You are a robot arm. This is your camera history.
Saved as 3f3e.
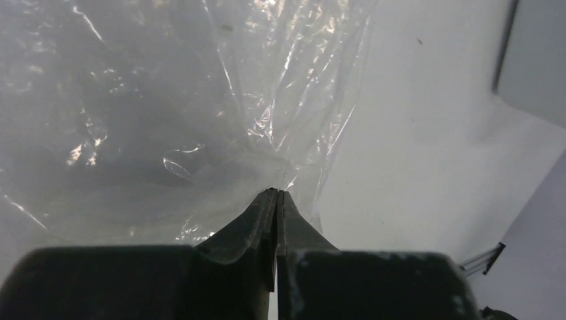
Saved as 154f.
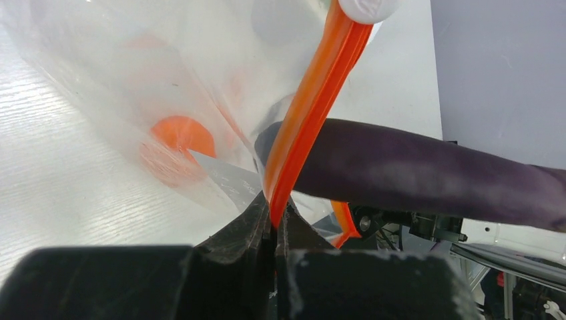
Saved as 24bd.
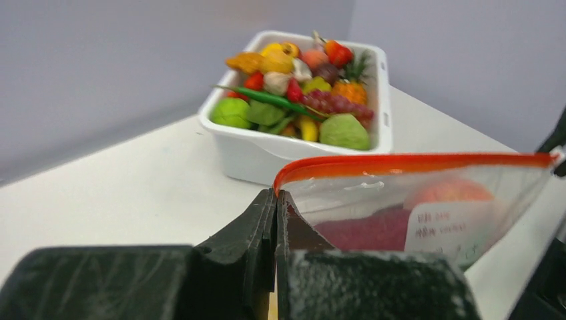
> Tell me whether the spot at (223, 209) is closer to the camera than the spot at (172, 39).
Yes.
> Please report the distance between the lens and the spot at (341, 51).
Roughly 67.8cm.
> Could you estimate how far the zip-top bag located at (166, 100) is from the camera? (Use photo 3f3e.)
Roughly 12.0cm.
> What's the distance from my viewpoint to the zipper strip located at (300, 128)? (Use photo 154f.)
Roughly 10.7cm.
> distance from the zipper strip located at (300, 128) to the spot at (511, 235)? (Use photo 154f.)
Roughly 48.6cm.
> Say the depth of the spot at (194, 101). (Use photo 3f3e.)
Roughly 12.7cm.
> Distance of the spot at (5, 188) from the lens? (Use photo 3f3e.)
Roughly 10.5cm.
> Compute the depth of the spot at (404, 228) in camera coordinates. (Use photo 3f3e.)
Roughly 32.1cm.
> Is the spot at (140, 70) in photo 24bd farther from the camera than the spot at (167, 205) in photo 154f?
Yes.
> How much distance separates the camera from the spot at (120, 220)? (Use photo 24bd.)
Roughly 48.5cm.
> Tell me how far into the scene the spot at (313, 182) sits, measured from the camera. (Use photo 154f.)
Roughly 15.9cm.
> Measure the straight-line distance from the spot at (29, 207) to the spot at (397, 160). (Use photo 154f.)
Roughly 32.9cm.
